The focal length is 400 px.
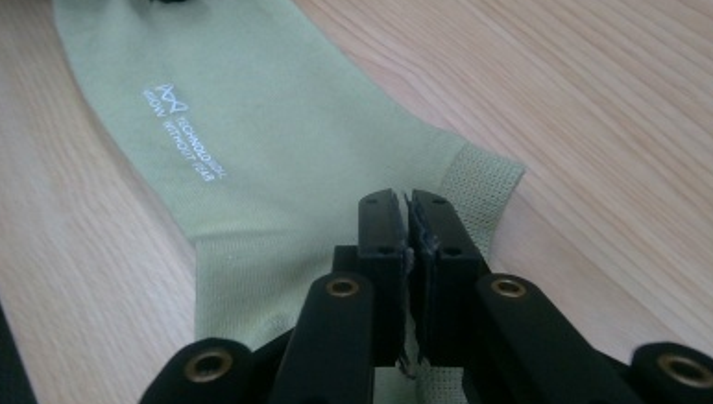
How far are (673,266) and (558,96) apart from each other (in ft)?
0.206

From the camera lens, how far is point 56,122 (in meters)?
0.133

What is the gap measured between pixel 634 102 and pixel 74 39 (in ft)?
0.633

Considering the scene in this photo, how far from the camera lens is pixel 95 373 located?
0.101 metres

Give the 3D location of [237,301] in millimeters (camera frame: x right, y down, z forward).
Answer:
(-26, 22, 89)

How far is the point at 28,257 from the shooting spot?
114mm

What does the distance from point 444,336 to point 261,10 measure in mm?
122

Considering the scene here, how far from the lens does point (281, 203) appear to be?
9.7 centimetres

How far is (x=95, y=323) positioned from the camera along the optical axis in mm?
106

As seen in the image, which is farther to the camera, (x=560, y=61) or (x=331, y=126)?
(x=560, y=61)

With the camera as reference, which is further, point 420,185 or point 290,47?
point 290,47

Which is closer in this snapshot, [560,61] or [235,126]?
[235,126]

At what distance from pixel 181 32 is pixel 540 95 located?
0.121 metres

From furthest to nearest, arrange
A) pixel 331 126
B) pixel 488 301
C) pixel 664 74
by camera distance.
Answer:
pixel 664 74, pixel 331 126, pixel 488 301

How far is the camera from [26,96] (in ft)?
0.451

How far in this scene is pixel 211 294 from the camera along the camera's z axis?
0.090 m

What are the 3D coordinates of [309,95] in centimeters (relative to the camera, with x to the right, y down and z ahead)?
(-1.4, -3.1, 11.8)

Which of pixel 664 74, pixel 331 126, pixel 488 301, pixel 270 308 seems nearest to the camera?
pixel 488 301

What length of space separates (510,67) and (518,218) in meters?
0.060

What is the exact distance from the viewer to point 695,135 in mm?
128

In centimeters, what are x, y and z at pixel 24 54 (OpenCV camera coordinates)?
(-11.9, -5.3, 14.5)

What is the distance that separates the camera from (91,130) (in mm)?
132

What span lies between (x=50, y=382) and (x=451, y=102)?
0.138 m
